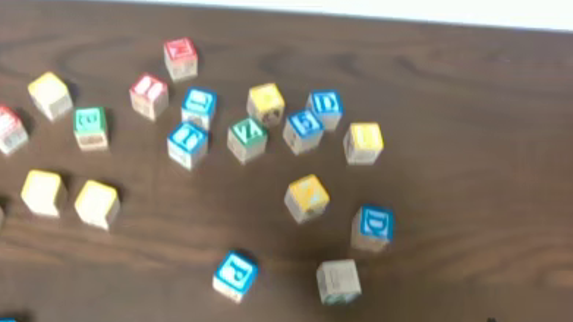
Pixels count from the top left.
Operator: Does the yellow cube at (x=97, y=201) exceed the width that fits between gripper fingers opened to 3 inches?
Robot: no
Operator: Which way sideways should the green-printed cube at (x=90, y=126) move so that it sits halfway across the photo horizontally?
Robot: right
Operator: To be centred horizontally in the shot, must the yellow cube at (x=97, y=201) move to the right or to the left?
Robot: right
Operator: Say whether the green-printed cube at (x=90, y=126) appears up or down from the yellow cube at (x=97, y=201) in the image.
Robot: up
